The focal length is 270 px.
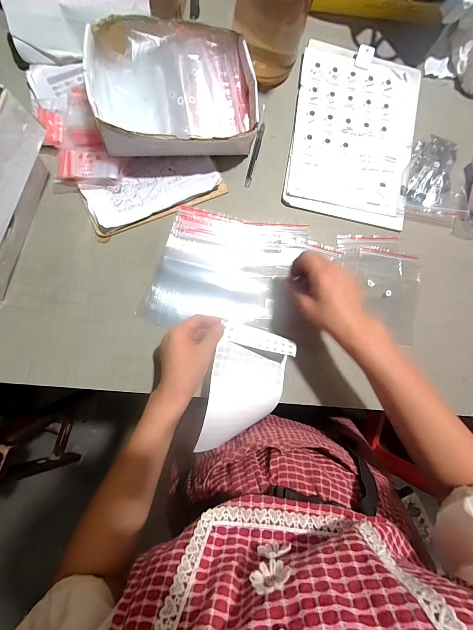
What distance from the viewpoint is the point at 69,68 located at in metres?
0.432

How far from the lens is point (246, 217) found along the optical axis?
18.16 inches

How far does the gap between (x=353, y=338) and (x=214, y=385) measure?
201mm

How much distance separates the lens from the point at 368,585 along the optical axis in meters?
0.171

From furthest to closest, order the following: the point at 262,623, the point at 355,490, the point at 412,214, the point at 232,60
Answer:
the point at 412,214 → the point at 232,60 → the point at 355,490 → the point at 262,623

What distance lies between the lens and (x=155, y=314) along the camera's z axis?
1.416ft

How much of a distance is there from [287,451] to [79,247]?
0.425m

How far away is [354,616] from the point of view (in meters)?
0.157

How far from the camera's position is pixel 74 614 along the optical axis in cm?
22.0

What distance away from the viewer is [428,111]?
0.531 metres

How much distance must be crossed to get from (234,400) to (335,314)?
194 mm

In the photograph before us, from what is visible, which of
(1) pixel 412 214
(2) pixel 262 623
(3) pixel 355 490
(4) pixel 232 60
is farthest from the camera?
(1) pixel 412 214

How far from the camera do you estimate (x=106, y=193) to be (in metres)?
0.428

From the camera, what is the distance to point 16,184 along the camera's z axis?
1.109 feet

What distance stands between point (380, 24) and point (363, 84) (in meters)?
0.135

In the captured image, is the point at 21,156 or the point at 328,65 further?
the point at 328,65

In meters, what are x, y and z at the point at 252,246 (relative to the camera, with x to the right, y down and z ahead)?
(0.027, -0.116, 0.457)

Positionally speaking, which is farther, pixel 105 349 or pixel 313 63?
pixel 313 63

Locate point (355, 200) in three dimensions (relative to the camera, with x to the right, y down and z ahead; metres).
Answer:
(0.214, -0.206, 0.487)

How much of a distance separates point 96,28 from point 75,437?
1.255 m

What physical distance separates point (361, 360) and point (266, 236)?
25.0 centimetres

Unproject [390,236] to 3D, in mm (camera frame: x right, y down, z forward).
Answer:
(280, -142, 493)
